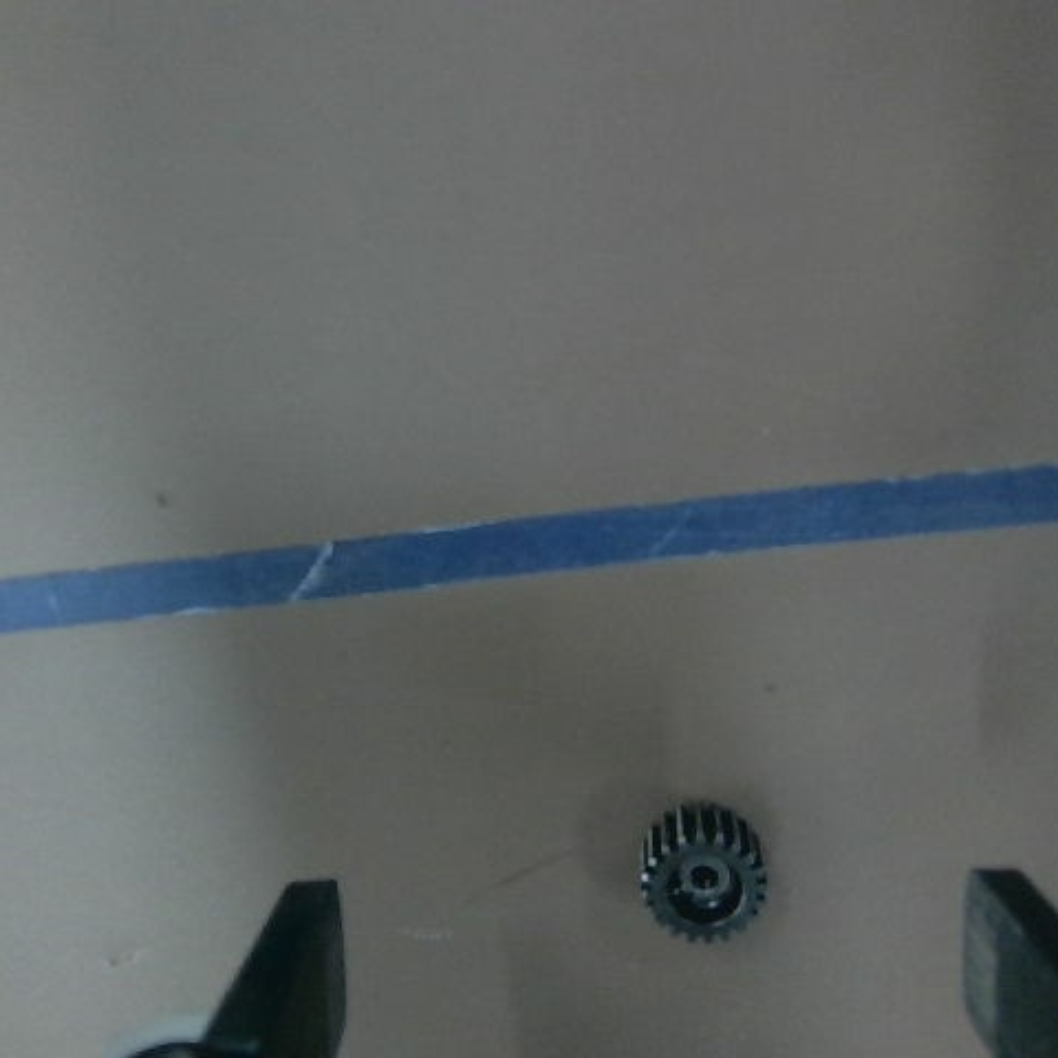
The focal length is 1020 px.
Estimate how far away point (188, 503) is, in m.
0.176
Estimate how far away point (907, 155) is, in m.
0.155
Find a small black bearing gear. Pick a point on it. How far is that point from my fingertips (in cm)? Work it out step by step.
Where the fingertips would meet: at (645, 899), depth ≈ 16.0 cm
Small black bearing gear: at (704, 869), depth ≈ 18.3 cm
Ahead = object depth - fingertip depth = 18.3 - 16.0 = 2.3 cm
Right of the fingertips ≈ 1.2 cm
Down from the fingertips ≈ 0.3 cm
Straight-line distance = √(ahead² + right² + down²) = √(2.3² + 1.2² + 0.3²) = 2.6 cm
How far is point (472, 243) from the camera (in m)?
0.163
